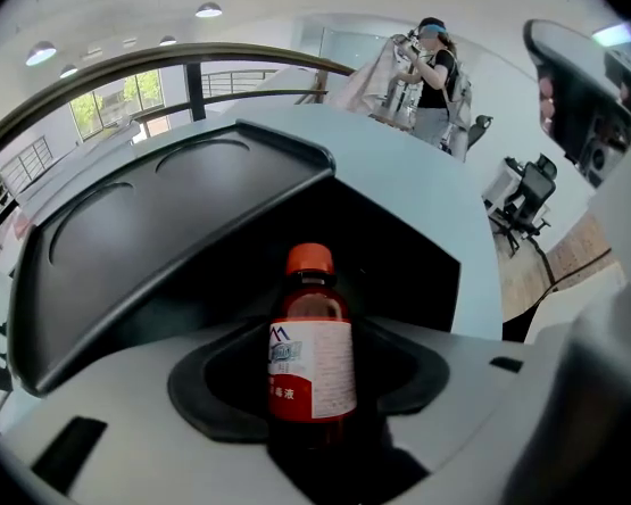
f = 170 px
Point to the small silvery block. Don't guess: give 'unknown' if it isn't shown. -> unknown
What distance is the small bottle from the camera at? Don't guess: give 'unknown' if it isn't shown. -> 7.5 cm.
